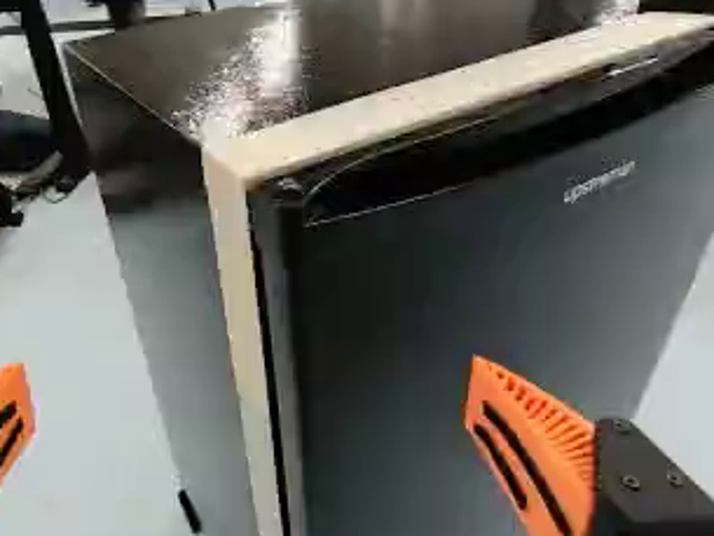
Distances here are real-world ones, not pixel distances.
The distance of the point at x=349, y=389 from the point at x=99, y=338 is about 117 centimeters.
The estimated depth of the point at x=99, y=338 from the camera is 132 centimeters.
The range from the camera to the point at x=47, y=136 is 231 centimeters.
The distance from the camera to the point at x=593, y=92 is 38 centimeters.
